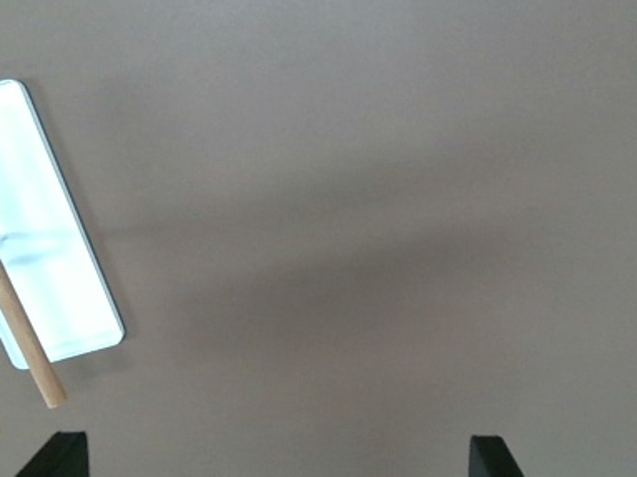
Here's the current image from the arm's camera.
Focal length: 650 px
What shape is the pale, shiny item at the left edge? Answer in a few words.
Rectangular with rounded corners

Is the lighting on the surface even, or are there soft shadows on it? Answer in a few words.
Uneven, with soft shadows

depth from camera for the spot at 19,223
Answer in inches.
Looking through the camera, the spot at 19,223 is about 21.4 inches away.

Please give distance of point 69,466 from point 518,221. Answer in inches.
The direct distance between point 69,466 and point 518,221 works out to 18.0 inches.

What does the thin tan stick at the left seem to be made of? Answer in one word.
Wood

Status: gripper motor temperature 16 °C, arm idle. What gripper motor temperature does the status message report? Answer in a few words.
16 °C

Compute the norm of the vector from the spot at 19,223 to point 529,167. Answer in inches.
Between the spot at 19,223 and point 529,167, the distance is 16.9 inches.

